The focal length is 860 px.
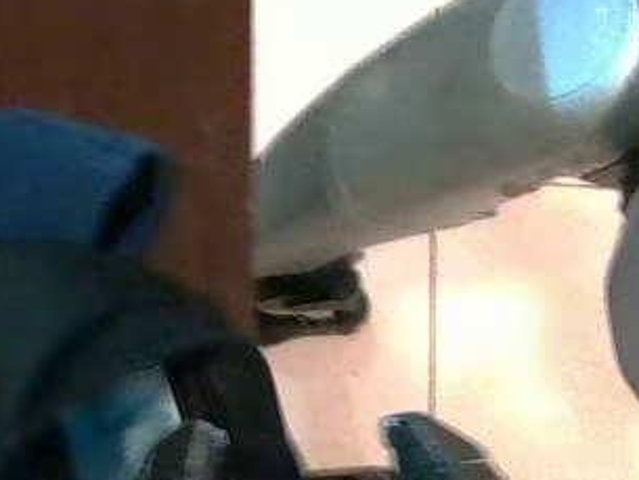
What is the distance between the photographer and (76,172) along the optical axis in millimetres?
240

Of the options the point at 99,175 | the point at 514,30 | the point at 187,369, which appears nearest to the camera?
the point at 187,369

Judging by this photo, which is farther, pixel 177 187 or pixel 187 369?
pixel 177 187

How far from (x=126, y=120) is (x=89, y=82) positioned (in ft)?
0.056

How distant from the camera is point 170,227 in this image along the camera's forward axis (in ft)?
0.837

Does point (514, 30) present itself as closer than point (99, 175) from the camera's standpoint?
No

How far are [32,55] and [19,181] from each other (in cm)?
5.0

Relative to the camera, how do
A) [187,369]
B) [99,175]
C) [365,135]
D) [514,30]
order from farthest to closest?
[365,135] → [514,30] → [99,175] → [187,369]

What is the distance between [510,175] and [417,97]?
0.175ft

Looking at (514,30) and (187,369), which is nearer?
(187,369)

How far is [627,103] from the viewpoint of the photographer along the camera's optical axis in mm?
323

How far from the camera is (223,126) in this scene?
269 millimetres

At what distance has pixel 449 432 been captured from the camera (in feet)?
0.348

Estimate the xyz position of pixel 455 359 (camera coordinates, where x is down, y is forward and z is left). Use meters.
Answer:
(0.141, 1.013, -0.158)

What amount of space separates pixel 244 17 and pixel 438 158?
0.140 meters

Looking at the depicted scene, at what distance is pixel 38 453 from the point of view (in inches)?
6.16

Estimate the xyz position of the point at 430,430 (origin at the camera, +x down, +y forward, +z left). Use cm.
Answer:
(2.4, 10.6, -1.4)

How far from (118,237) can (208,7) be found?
8.5cm

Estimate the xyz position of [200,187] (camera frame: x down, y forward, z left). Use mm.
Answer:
(-16, 261, 36)

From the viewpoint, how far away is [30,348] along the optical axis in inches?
6.45

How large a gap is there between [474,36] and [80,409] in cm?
24.8

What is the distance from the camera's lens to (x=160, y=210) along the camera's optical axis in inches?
10.04

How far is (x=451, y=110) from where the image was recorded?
1.218 ft
